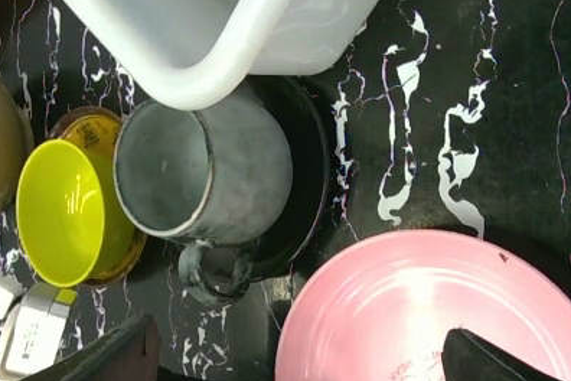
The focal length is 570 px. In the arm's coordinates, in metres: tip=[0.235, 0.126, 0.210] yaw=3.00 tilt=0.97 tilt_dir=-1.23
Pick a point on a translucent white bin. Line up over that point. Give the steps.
Translucent white bin: at (188, 29)
Spot straight below the gripper: (489, 286)
Error right in the picture ≈ -0.142 m
Error up in the picture ≈ 0.140 m
Picture right, in the arm's axes = (cos(yaw), sin(yaw)) = (cos(3.00), sin(3.00)) = (-0.990, 0.141)
Picture up, in the arm's axes = (-sin(yaw), cos(yaw)) = (-0.141, -0.990)
Move = error right * picture right + error up * picture up = -0.142 * (-0.990, 0.141) + 0.140 * (-0.141, -0.990) = (0.121, -0.159) m
Target = tip + move = (0.235, 0.126) + (0.121, -0.159) = (0.356, -0.033) m
Length of the move = sqrt(0.121^2 + (-0.159)^2) = 0.200 m
Lined up to begin with (within 0.02 m)? 0.200 >= 0.02, so no
